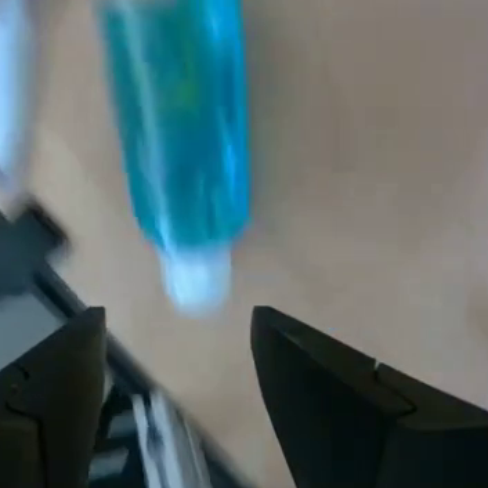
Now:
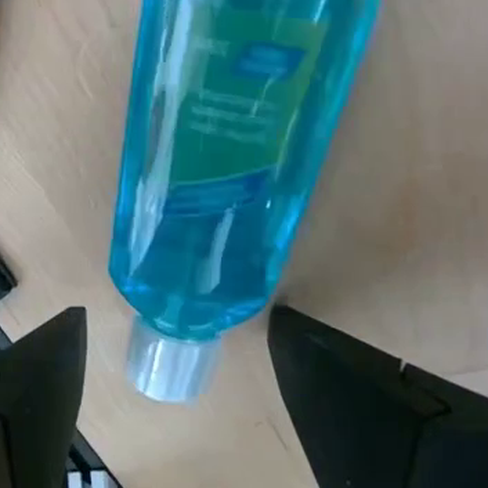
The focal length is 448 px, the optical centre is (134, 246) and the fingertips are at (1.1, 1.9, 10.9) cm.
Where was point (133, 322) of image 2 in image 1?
[158, 251]
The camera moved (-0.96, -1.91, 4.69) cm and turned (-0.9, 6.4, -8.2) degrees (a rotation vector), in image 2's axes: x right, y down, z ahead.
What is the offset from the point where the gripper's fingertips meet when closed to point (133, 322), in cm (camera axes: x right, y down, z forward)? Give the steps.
Same point in image 1: (158, 251)
Lens distortion: small
With the camera's turn undone = (158, 251) rotated by (0.9, -6.4, 8.2) degrees = (108, 244)
Disparity in y = 244 − 322 = -78 px
Pixels from centre = 244 − 246 = -2 px
Depth = (focal length × move down − pixels from centre × move ahead) ÷ disparity = (448 × (-1.91) − (-2) × 4.69) ÷ (-78) = (-855.68 − (-9.38)) ÷ (-78) = -846.3 ÷ (-78) = 10.8 cm
Right of the camera = (x − centre x) × depth ÷ focal length = (133 − 134) × 10.8 ÷ 448 = 0.0 cm
Down from the camera = (y − centre y) × depth ÷ focal length = (322 − 246) × 10.8 ÷ 448 = 1.8 cm
From the fingertips = (right, down, depth) − fingertips = (0.0, 1.8, 10.8) − (1.1, 1.9, 10.9) = (-1.1, -0.1, -0.1) cm
Between the fingers? yes
